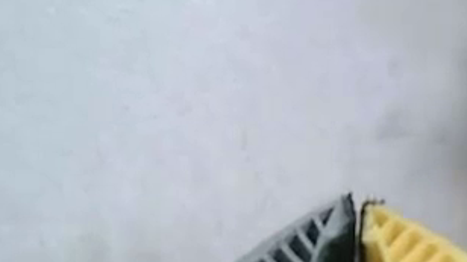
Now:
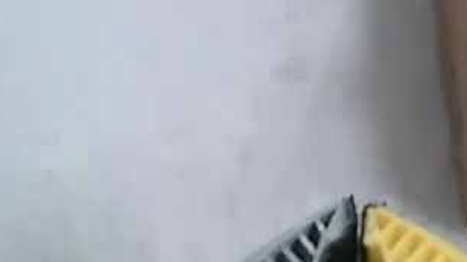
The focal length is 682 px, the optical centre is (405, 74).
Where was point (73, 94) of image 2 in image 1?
[134, 123]
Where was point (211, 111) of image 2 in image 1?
[288, 160]
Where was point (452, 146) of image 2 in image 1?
out of view
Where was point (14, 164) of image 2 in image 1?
[50, 192]
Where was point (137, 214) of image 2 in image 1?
out of view
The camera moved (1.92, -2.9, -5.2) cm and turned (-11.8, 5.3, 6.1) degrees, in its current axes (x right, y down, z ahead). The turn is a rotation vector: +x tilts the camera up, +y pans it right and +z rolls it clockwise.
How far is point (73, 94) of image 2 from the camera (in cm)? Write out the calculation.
Match in image 1: (134, 123)
Lens distortion: small
With the camera's turn undone = (134, 123) rotated by (11.8, -5.3, -6.1) degrees = (57, 15)
Disparity in y = 15 - 94 = -79 px
Pixels from centre = 15 - 74 = -59 px
Depth = (focal length * move down - pixels from centre * move ahead) / disparity = (682 * (-2.9) - (-59) * (-5.2)) / (-79) = (-1977.8 - 306.8) / (-79) = -2284.6 / (-79) = 28.9 cm
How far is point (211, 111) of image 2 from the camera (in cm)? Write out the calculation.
Match in image 1: (288, 160)
Lens distortion: small
With the camera's turn undone = (288, 160) rotated by (11.8, -5.3, -6.1) degrees = (225, 35)
Disparity in y = 35 - 111 = -76 px
Pixels from centre = 35 - 74 = -39 px
Depth = (focal length * move down - pixels from centre * move ahead) / disparity = (682 * (-2.9) - (-39) * (-5.2)) / (-76) = (-1977.8 - 202.8) / (-76) = -2180.6 / (-76) = 28.7 cm
